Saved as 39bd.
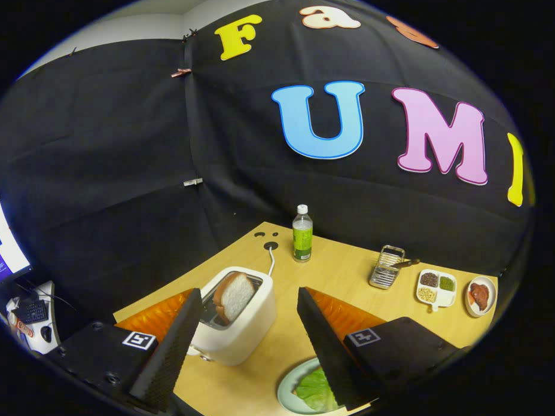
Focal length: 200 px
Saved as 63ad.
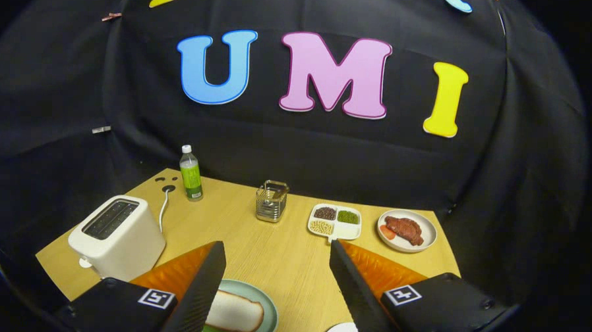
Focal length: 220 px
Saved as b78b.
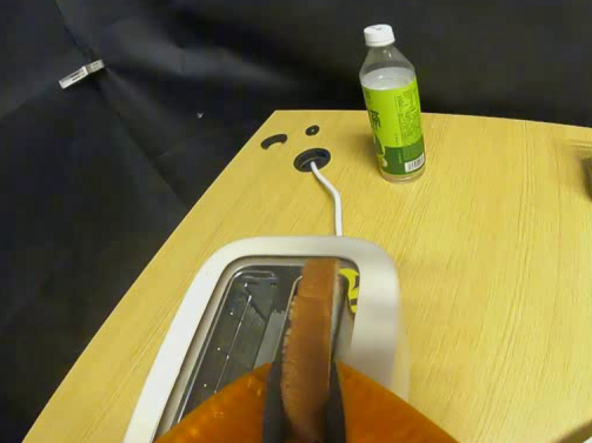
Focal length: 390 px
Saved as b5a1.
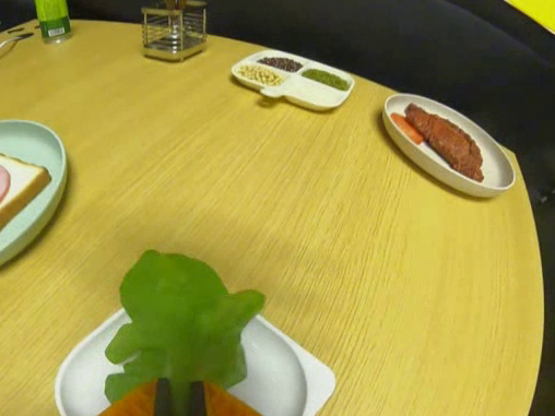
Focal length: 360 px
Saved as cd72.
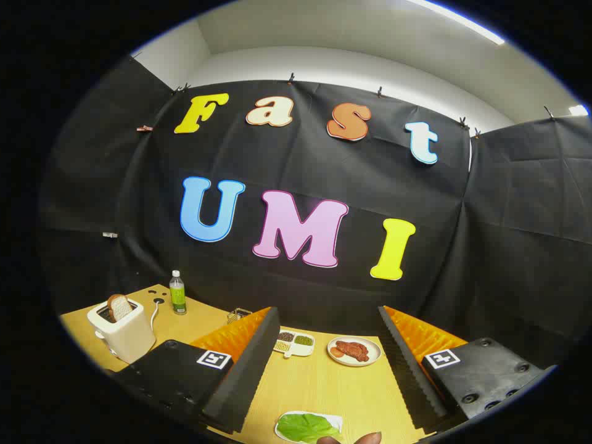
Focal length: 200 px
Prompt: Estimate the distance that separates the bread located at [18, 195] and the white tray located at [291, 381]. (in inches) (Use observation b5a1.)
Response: Just about 10.4 inches.

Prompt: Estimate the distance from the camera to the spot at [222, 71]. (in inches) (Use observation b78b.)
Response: Close to 27.0 inches.

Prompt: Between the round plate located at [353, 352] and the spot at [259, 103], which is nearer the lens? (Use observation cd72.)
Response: The round plate located at [353, 352] is the nearer one.

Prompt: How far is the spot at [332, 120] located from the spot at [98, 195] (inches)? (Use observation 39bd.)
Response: About 37.1 inches, straight-line.

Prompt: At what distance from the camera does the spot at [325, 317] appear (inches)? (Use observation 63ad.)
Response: That's 12.5 inches.

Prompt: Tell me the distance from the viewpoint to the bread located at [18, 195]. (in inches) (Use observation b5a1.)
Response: Close to 9.3 inches.

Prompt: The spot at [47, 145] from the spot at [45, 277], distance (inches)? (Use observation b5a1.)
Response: Best guess: 6.0 inches.

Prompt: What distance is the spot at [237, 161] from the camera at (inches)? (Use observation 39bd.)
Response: 34.5 inches from the camera.

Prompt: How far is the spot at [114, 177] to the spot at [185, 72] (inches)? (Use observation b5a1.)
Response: Approximately 10.3 inches.

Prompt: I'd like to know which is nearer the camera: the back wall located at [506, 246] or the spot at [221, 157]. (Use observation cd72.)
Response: The back wall located at [506, 246], it seems.

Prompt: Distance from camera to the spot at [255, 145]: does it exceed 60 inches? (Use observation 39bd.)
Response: Nope.

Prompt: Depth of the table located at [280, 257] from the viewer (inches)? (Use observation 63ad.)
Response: 18.7 inches or so.

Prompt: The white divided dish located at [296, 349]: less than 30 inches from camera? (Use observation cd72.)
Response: Yep.

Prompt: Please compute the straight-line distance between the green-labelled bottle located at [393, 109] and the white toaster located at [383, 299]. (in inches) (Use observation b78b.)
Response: approx 11.6 inches

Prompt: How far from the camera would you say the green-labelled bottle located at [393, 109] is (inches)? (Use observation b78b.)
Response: About 15.7 inches.

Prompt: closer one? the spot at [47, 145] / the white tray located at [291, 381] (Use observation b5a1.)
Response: The white tray located at [291, 381], it seems.

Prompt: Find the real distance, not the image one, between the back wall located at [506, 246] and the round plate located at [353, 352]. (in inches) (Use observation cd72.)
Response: About 29.7 inches.

